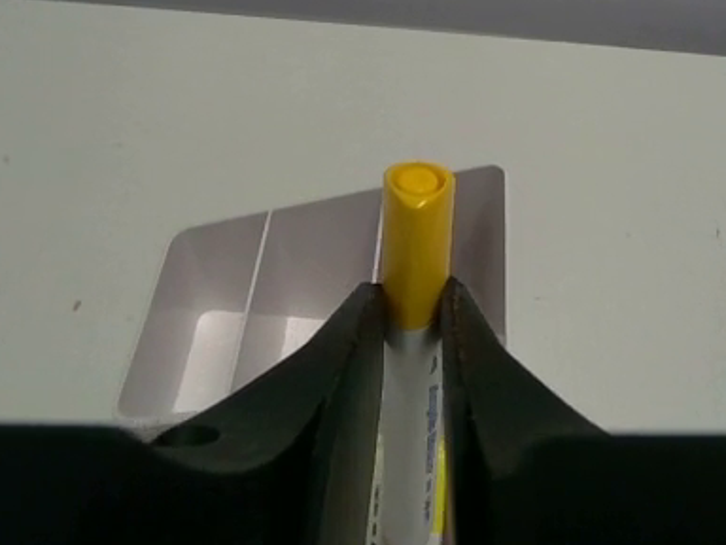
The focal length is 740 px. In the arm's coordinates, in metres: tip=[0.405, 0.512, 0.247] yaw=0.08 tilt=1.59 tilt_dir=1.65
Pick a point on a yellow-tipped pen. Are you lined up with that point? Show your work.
Yellow-tipped pen: at (416, 209)
Where the gripper would land if it went straight down: (413, 301)
Error right in the image ≈ -0.002 m
Error up in the image ≈ 0.000 m
Image right, in the arm's axes = (cos(yaw), sin(yaw)) = (cos(0.08), sin(0.08)) = (0.997, 0.080)
Image up, in the arm's axes = (-sin(yaw), cos(yaw)) = (-0.080, 0.997)
Move = error right × image right + error up × image up = -0.002 × (0.997, 0.080) + 0.000 × (-0.080, 0.997) = (-0.002, 0.000) m
New position = tip + move = (0.405, 0.512) + (-0.002, 0.000) = (0.403, 0.512) m
Length of the move = √((-0.002)² + 0.000²) = 0.002 m
Lined up (within 0.02 m)? 0.002 < 0.02, so yes
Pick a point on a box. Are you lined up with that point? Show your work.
Box: at (218, 303)
Where the gripper would land if it went straight down: (413, 301)
Error right in the image ≈ -0.090 m
Error up in the image ≈ 0.130 m
Image right, in the arm's axes = (cos(yaw), sin(yaw)) = (cos(0.08), sin(0.08)) = (0.997, 0.080)
Image up, in the arm's axes = (-sin(yaw), cos(yaw)) = (-0.080, 0.997)
Move = error right × image right + error up × image up = -0.090 × (0.997, 0.080) + 0.130 × (-0.080, 0.997) = (-0.100, 0.122) m
New position = tip + move = (0.405, 0.512) + (-0.100, 0.122) = (0.305, 0.634) m
Length of the move = √((-0.100)² + 0.122²) = 0.158 m
Lined up (within 0.02 m)? 0.158 ≥ 0.02, so no
